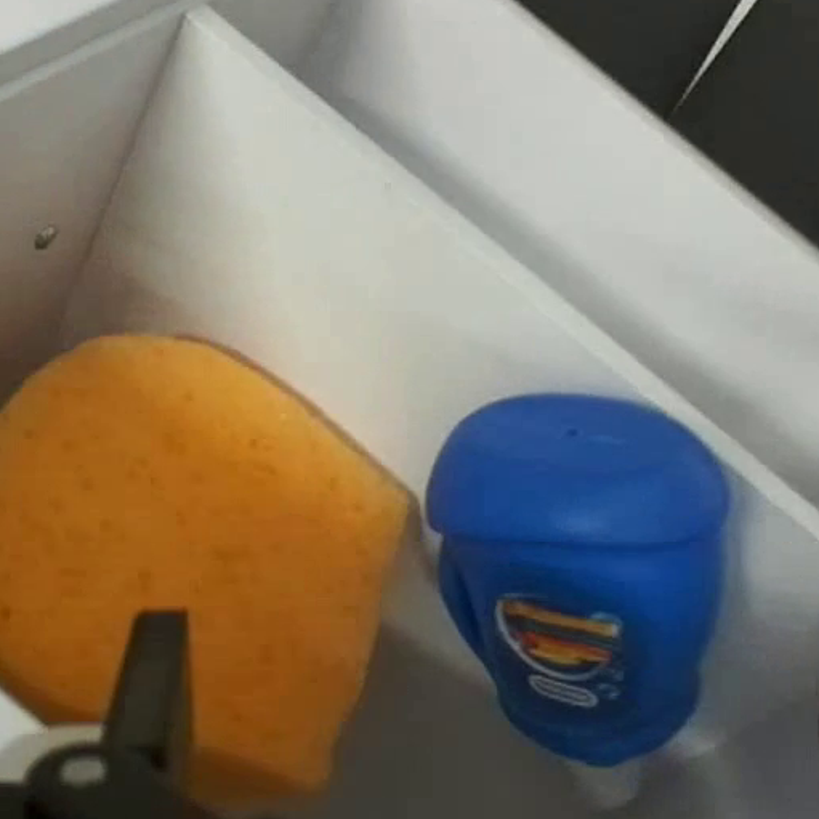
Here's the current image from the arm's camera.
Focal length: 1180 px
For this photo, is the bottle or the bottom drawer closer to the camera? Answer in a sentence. Out of the bottle and the bottom drawer, closest to the camera is the bottle.
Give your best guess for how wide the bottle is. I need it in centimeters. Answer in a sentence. The bottle is approximately 6.9 cm in width.
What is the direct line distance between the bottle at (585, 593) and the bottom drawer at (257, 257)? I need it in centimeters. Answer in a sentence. As the crow flies, the bottle to the bottom drawer is 13.4 cm.
